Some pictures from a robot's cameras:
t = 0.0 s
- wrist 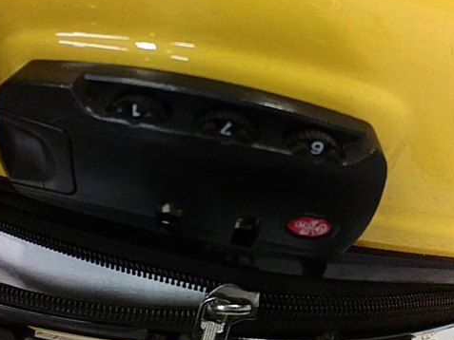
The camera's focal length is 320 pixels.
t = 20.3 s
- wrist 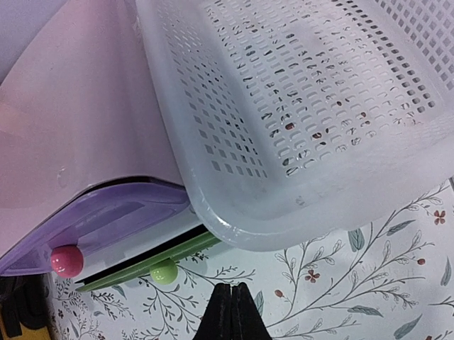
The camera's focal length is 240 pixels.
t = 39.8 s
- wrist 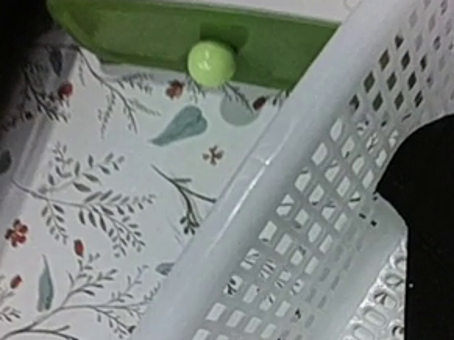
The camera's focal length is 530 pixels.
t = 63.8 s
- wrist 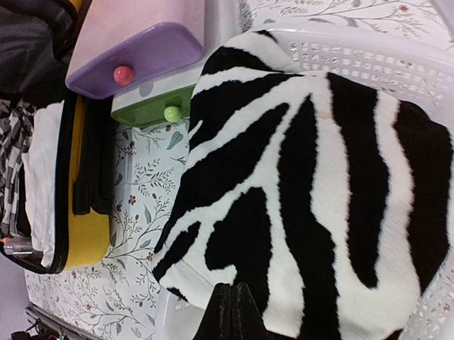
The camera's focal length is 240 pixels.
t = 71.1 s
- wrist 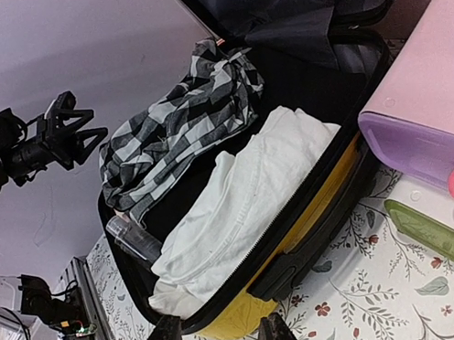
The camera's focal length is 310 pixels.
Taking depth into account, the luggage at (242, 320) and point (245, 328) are 2 centimeters apart.
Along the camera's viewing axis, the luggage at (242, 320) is 29 centimeters out.
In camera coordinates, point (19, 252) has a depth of 68 centimeters.
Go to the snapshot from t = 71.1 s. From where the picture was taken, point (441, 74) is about 19 centimeters away.
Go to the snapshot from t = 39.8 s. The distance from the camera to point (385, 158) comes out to 21 centimeters.
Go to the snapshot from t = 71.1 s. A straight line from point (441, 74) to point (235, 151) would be 26 centimeters long.
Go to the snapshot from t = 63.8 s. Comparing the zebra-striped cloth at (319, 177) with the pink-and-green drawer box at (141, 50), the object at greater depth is the pink-and-green drawer box.
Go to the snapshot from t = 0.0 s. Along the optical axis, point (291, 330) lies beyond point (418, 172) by 2 centimeters.
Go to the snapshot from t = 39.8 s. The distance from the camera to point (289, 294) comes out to 20 centimeters.
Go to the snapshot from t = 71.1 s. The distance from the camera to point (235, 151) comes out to 40 centimeters.
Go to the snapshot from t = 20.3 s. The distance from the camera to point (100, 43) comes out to 12 centimeters.
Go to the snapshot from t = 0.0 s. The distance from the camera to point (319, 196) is 6 centimeters.
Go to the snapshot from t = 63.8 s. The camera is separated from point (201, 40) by 23 centimeters.
